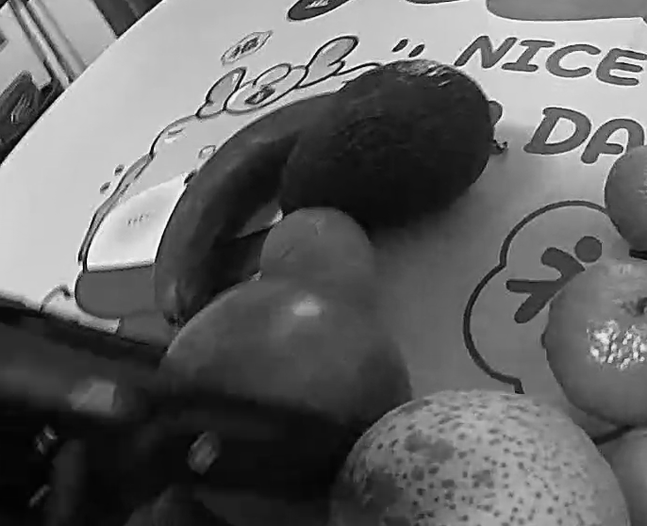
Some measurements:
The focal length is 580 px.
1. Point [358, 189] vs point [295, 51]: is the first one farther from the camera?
No.
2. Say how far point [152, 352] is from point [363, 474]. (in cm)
8.3 cm.
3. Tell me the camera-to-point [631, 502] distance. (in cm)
10.8 cm.
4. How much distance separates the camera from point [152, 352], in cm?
16.1 cm.
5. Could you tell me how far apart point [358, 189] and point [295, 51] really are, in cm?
20.2 cm.
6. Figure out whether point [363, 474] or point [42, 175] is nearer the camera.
Point [363, 474].
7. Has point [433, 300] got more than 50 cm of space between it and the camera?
No.
